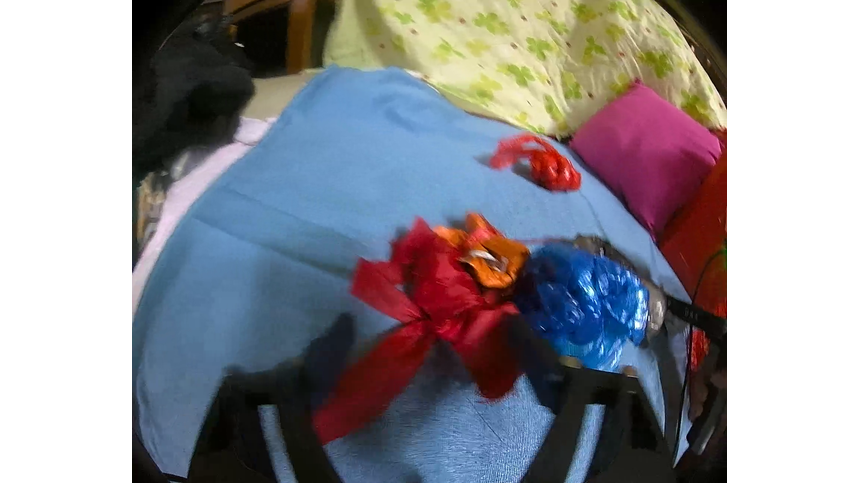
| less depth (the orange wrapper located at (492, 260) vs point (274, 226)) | the orange wrapper located at (492, 260) |
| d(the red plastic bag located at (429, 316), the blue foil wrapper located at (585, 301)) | 88 millimetres |
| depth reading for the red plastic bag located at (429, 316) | 127 millimetres |
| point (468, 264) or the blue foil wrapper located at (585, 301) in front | the blue foil wrapper located at (585, 301) |
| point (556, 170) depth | 245 millimetres |
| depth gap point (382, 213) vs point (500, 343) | 89 millimetres |
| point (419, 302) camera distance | 129 millimetres |
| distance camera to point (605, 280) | 101 millimetres |
